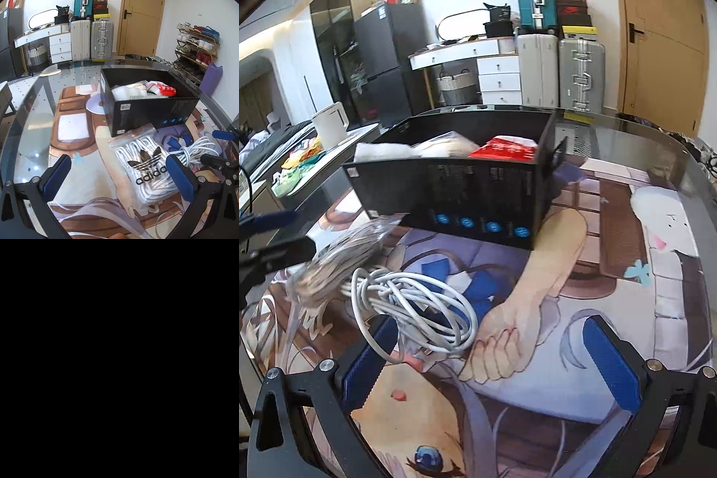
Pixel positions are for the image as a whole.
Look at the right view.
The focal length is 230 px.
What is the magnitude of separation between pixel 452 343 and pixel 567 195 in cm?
17.5

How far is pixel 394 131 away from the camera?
23.0cm

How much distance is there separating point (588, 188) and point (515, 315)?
16.1 cm

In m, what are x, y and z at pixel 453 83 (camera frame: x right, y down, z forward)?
(-0.229, -1.366, 1.620)

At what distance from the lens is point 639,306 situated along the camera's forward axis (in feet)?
0.40

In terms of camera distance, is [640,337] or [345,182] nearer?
[640,337]

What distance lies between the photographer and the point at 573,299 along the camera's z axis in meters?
0.14

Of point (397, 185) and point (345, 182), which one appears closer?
point (397, 185)

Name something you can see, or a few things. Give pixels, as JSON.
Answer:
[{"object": "coiled white cable", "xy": [414, 305]}]

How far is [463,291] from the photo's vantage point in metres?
0.15

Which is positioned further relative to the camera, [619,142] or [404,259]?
[619,142]

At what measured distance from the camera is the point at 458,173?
0.466 feet

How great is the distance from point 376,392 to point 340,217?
218 millimetres

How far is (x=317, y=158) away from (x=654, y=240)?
1248mm

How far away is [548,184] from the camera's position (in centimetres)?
17.7

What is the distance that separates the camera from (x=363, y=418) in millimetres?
96

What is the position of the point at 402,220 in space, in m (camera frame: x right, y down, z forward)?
(-0.071, -0.018, 0.205)

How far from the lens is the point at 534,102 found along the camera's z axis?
1.56 meters
